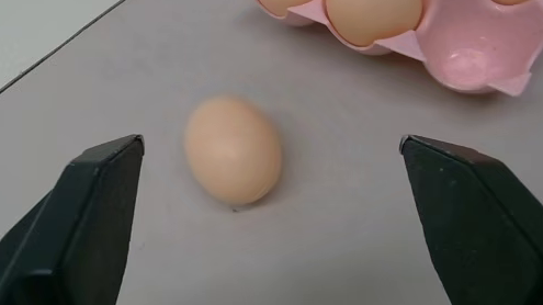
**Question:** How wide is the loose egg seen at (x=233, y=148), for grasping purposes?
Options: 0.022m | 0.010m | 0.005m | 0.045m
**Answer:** 0.045m

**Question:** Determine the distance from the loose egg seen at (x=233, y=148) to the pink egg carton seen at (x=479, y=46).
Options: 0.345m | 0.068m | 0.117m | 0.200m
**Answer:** 0.117m

